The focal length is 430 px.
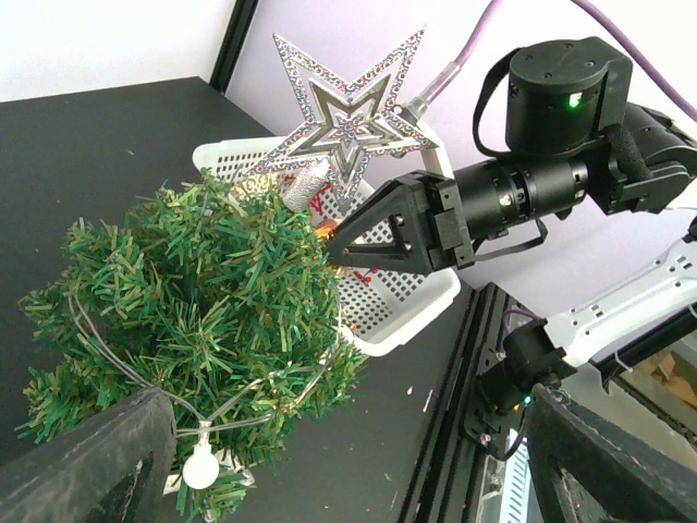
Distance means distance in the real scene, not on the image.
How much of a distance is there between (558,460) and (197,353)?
16.2cm

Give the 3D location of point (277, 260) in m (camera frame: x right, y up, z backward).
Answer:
(-0.035, 0.002, -0.206)

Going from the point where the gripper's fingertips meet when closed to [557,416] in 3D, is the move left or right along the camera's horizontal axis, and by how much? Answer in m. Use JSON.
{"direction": "right", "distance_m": 0.038}

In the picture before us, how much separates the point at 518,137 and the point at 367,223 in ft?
0.39

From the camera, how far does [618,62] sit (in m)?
0.26

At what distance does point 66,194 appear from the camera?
1.700 feet

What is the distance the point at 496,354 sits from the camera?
0.72 metres

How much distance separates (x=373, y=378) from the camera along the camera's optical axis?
22.29 inches

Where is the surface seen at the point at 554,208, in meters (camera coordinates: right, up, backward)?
(0.154, 0.043, -0.320)

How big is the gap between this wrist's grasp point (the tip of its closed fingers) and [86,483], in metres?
0.05

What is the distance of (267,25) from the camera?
84.5 centimetres

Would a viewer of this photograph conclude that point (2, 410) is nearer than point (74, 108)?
Yes

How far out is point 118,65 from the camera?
686mm

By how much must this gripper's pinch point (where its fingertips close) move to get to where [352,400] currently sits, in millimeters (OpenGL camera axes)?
(2, -133, -429)

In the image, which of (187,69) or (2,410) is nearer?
(2,410)

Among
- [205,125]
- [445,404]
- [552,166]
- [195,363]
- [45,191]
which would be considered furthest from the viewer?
[205,125]

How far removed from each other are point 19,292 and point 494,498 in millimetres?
582

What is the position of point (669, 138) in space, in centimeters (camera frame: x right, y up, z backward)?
(22.5, 8.9, -29.9)

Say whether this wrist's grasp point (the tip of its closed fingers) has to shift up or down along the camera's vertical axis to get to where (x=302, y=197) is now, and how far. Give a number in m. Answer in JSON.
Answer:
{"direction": "up", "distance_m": 0.064}

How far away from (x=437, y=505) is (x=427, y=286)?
293 millimetres

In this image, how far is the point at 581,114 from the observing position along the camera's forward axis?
0.875ft

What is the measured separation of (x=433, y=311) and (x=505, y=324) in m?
0.32

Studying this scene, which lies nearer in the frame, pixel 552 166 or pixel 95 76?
pixel 552 166

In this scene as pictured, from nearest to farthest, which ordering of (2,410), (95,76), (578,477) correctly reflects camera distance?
(578,477) < (2,410) < (95,76)

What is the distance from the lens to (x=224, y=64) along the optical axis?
897 mm

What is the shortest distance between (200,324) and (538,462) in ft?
0.52

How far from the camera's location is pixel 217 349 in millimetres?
201
